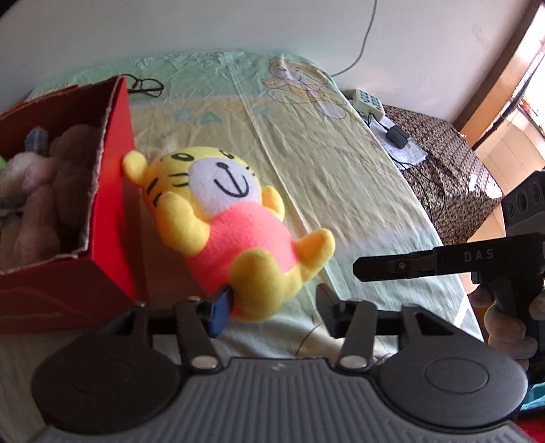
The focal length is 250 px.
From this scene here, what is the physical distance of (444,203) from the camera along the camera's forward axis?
23.55 inches

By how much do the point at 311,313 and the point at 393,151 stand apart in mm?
561

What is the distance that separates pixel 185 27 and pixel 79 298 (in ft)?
1.963

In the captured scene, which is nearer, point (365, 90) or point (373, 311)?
point (373, 311)

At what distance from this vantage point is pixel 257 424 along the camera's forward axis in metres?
0.040

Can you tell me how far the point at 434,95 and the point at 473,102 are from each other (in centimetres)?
30.1

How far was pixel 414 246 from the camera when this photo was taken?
31.1 cm

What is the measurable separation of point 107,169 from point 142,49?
53.0cm

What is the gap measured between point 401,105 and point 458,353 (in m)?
1.043

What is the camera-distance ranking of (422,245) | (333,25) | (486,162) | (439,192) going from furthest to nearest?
(486,162) → (439,192) → (333,25) → (422,245)

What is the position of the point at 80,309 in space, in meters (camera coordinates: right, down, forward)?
(-0.142, 0.058, 0.130)

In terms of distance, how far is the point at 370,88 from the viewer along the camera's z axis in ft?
2.445

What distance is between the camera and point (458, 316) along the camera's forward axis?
0.877 feet

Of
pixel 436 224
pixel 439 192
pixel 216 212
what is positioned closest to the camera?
pixel 216 212

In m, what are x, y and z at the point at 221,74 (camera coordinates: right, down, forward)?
(-0.122, -0.311, 0.438)

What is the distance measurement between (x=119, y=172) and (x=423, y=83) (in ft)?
3.445

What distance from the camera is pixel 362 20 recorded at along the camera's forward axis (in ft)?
1.667

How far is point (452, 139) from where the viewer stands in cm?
87.9

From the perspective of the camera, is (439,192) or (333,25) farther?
(439,192)

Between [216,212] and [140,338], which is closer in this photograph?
[140,338]

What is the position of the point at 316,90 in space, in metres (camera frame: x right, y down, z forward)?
(0.075, -0.288, 0.476)

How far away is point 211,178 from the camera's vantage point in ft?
0.580

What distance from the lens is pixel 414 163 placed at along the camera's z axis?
0.631 metres
